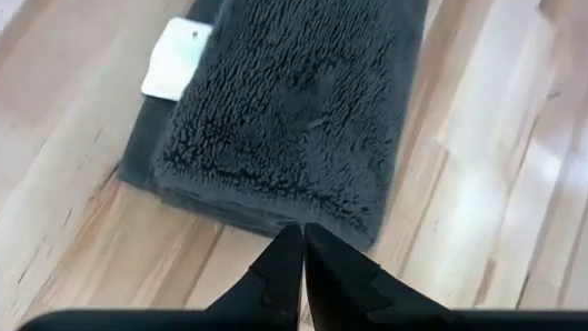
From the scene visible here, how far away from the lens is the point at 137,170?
0.636 feet

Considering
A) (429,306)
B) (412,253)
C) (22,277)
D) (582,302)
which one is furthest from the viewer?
(582,302)

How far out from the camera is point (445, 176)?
0.284 m

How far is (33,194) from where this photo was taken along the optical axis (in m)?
0.175

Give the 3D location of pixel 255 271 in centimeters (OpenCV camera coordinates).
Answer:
(-0.8, 2.1, 7.1)

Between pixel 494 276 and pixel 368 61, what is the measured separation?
21.0cm

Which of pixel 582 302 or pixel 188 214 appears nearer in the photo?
pixel 188 214

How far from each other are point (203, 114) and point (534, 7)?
1.086ft

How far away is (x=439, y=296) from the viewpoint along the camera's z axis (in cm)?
27.3

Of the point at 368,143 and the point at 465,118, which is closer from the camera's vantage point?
the point at 368,143

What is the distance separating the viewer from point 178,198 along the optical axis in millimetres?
193

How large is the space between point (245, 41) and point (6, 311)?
0.181 metres

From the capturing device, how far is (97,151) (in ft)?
0.618

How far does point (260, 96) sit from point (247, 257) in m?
0.097

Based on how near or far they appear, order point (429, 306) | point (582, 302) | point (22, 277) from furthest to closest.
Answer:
point (582, 302), point (22, 277), point (429, 306)

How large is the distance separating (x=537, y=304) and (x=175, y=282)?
30.5cm

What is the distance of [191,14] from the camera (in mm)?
213

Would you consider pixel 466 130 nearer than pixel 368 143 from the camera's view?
No

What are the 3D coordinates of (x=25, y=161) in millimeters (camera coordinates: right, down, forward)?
(-137, -2, 174)

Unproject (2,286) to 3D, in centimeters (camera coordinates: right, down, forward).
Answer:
(-14.4, 6.0, 16.6)

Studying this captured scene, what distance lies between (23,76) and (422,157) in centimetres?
25.9

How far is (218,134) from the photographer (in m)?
0.179

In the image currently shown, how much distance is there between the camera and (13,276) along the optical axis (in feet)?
0.552
